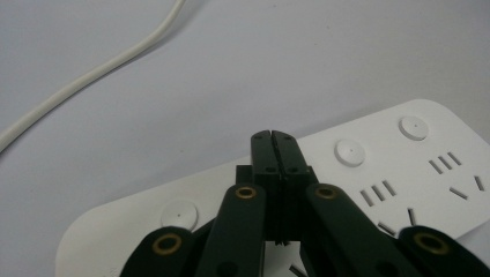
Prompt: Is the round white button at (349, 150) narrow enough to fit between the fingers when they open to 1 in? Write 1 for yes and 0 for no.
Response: 1

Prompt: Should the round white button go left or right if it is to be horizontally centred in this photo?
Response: Left.

